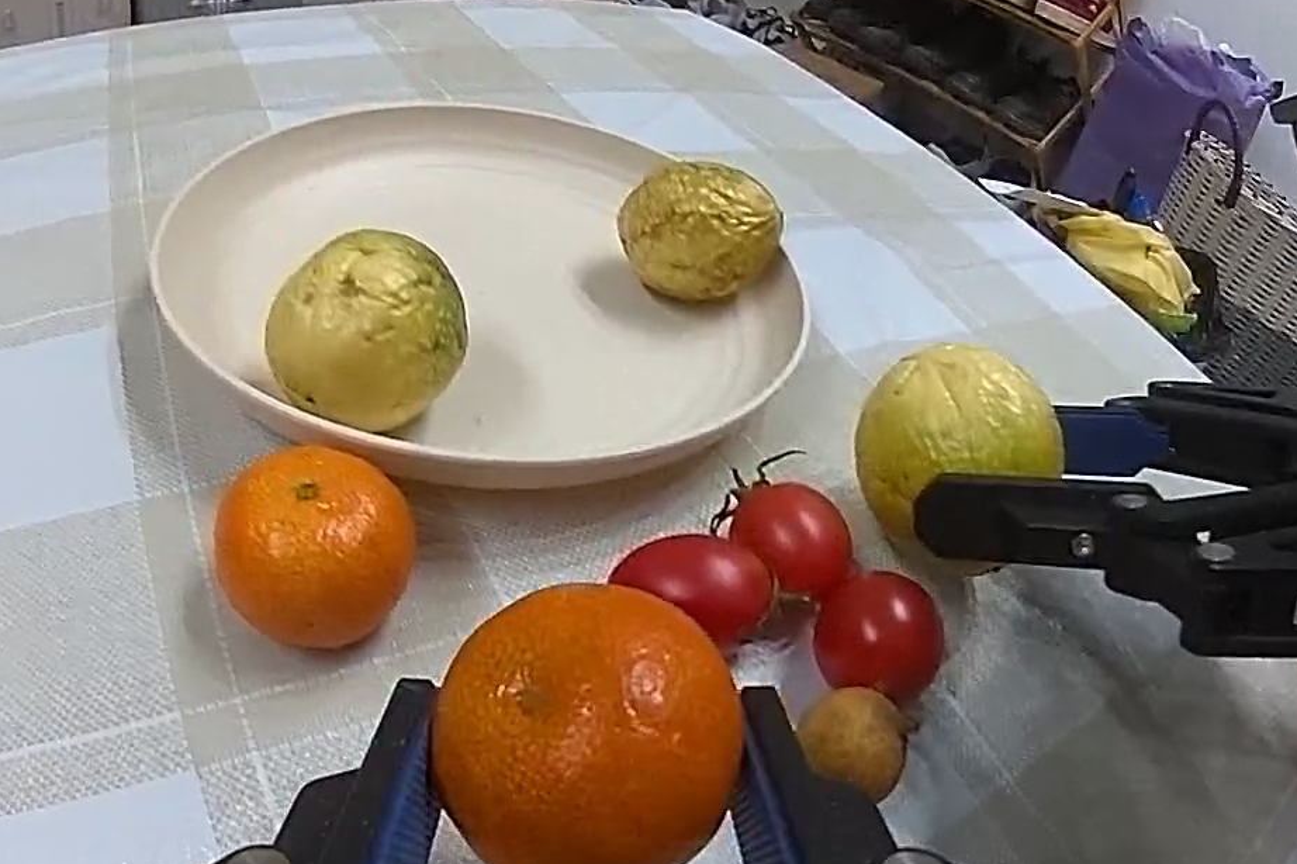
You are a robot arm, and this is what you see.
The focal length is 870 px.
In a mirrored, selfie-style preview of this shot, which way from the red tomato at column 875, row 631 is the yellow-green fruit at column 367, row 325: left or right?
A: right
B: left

A

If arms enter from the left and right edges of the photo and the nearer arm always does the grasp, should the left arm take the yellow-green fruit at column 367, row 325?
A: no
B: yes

B

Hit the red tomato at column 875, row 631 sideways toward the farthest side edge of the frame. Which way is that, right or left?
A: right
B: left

B

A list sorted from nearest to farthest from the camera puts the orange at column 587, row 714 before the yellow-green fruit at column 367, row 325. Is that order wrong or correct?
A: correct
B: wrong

A

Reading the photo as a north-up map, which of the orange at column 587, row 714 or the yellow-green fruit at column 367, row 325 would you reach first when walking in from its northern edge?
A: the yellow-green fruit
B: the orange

A

